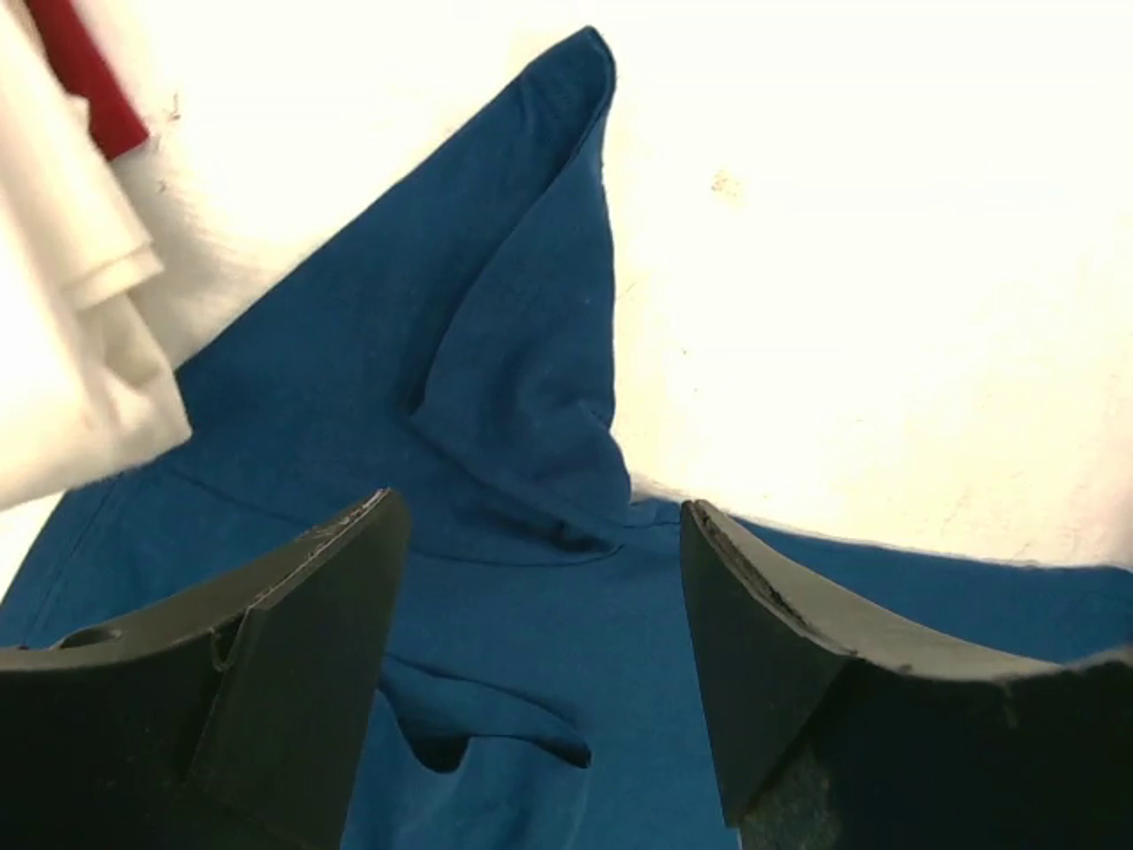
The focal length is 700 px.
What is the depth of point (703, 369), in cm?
28.8
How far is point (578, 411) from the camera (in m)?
0.26
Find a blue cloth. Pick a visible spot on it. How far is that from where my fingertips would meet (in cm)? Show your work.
Where the fingertips would meet: at (539, 513), depth ≈ 14.9 cm
Blue cloth: at (431, 362), depth ≈ 24.1 cm
Ahead = object depth − fingertip depth = 24.1 − 14.9 = 9.2 cm
Right of the fingertips ≈ -4.1 cm
Down from the fingertips ≈ -4.2 cm
Distance = √(ahead² + right² + down²) = √(9.2² + (-4.1)² + (-4.2)²) = 10.9 cm
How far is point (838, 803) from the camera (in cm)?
6.5
